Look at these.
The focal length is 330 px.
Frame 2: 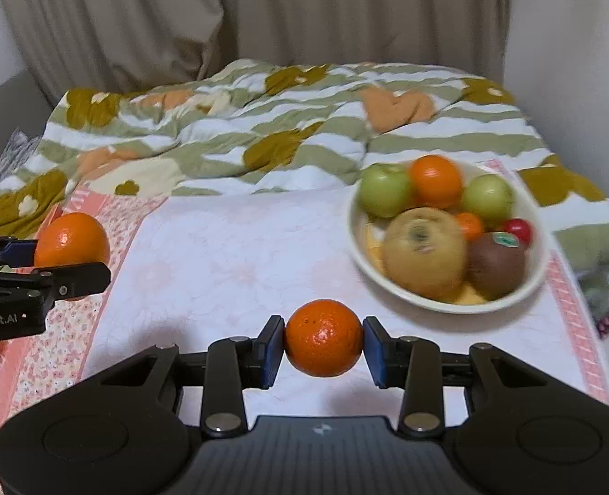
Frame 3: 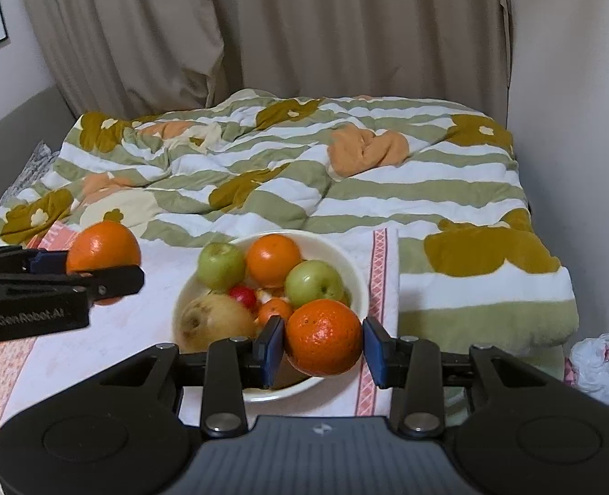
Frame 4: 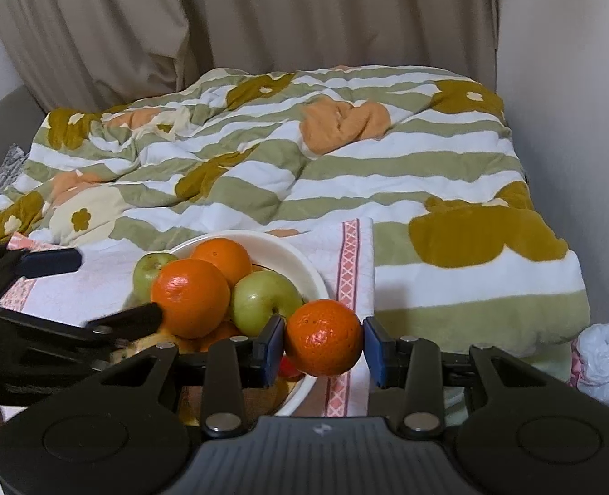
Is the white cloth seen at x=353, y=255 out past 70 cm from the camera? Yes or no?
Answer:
No.
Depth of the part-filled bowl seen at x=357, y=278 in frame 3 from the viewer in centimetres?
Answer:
31.8
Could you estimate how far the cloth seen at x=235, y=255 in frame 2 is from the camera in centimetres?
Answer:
33.4
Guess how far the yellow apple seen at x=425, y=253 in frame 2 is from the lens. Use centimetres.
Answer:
22.8
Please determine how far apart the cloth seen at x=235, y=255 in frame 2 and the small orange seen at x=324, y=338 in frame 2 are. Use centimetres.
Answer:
22.4
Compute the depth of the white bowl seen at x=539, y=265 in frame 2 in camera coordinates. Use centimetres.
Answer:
24.0
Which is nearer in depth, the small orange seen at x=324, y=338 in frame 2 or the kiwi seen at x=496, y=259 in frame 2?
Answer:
small orange
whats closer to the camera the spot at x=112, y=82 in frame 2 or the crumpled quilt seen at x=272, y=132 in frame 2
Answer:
crumpled quilt seen at x=272, y=132 in frame 2
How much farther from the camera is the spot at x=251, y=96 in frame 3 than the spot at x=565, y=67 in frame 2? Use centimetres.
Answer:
61.4
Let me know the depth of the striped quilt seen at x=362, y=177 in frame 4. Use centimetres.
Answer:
66.8
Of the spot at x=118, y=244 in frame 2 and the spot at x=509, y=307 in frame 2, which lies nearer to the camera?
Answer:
spot at x=509, y=307 in frame 2
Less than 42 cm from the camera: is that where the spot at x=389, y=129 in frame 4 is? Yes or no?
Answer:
No.
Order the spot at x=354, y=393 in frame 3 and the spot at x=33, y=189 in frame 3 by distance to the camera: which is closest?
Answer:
spot at x=354, y=393 in frame 3
